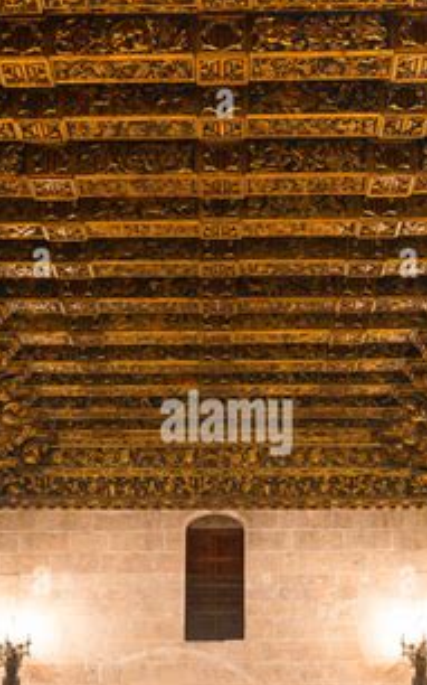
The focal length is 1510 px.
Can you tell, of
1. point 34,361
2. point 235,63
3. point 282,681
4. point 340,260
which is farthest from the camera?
point 282,681

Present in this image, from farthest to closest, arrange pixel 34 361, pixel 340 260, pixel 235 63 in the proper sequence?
pixel 34 361 > pixel 340 260 > pixel 235 63

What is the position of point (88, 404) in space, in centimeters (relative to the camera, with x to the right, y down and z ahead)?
(-137, 68, 1657)

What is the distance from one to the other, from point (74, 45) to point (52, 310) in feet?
14.9

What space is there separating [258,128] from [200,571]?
380 inches

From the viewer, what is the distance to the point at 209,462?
17.8 m

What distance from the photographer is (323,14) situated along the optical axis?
9266mm

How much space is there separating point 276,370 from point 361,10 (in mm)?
6323

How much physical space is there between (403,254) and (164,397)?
4.42m

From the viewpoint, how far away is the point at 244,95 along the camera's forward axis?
9942 mm

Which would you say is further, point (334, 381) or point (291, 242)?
point (334, 381)

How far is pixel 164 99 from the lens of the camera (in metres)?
10.1

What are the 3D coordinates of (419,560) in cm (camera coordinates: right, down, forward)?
(258, 272, 1872)

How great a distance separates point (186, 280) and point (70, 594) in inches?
262

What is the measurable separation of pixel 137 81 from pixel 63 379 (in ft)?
21.0

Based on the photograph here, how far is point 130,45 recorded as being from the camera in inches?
366

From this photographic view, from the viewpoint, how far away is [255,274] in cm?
1277

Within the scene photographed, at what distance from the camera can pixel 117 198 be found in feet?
38.5

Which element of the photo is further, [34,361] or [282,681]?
[282,681]

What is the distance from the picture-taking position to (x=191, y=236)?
472 inches

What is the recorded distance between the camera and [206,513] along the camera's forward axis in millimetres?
18977

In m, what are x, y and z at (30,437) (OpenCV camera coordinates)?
(-2.07, 1.07, 17.02)

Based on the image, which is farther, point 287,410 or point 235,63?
point 287,410
